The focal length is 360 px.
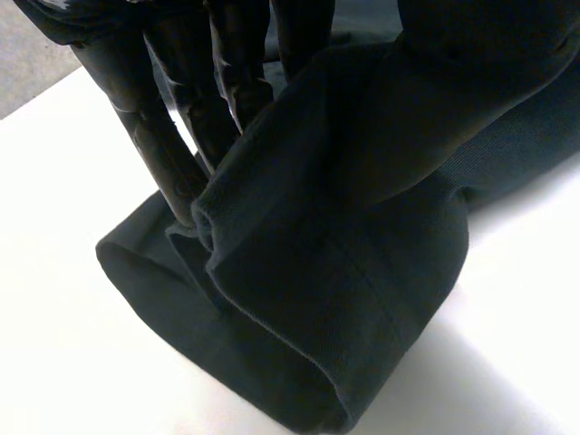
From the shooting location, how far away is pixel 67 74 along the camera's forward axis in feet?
2.049

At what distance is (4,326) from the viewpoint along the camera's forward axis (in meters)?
0.230

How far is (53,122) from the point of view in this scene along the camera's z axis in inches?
18.57

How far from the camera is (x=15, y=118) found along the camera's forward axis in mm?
565

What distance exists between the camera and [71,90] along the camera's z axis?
542mm

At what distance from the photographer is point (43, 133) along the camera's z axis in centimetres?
45.6

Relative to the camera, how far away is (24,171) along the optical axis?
1.305 feet

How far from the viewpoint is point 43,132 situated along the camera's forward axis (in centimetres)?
45.9
